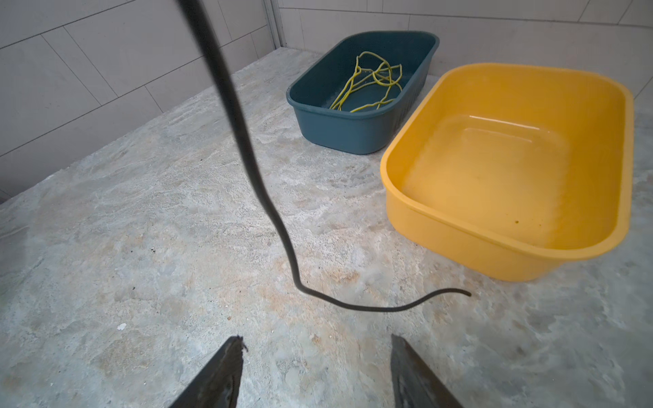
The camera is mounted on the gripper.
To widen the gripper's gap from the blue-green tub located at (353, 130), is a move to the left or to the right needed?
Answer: Left
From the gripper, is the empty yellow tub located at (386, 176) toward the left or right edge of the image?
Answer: Right
